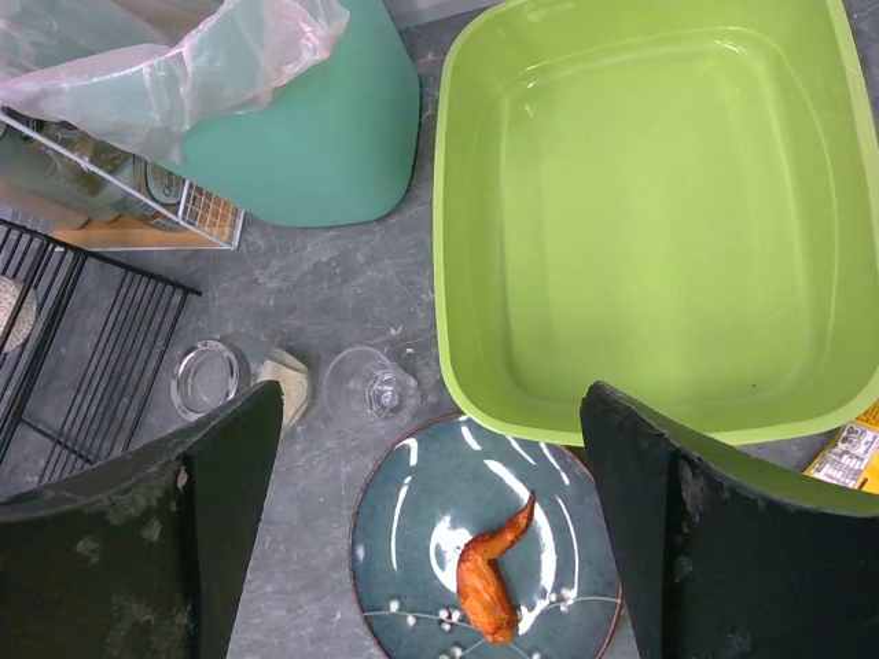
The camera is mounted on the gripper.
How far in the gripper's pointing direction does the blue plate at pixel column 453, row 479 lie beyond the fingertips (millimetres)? 102 millimetres.
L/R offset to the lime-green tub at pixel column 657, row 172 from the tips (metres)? Estimate: 0.187 metres to the right.
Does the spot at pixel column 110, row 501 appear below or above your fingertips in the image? In the image, the spot at pixel column 110, row 501 is below the fingertips.
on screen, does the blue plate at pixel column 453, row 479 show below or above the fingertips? The blue plate at pixel column 453, row 479 appears below the fingertips in the picture.
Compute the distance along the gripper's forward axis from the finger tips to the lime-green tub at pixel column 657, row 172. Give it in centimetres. About 29.7 centimetres along the axis.
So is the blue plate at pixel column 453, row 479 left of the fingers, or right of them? Going by the photo, right.
